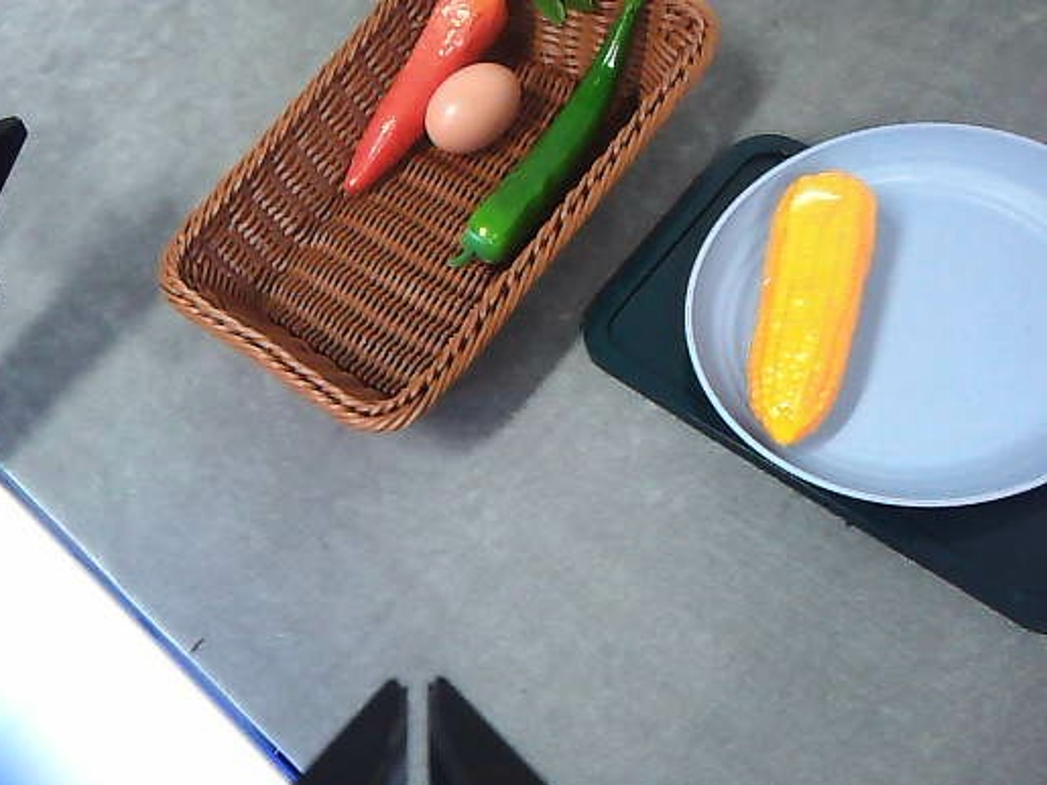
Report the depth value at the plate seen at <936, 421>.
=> about 0.419 meters
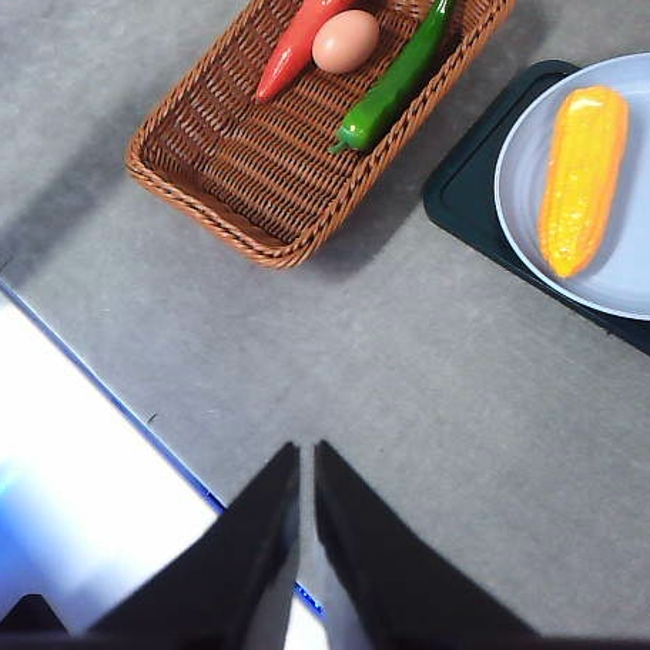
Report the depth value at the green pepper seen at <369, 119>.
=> about 0.479 meters
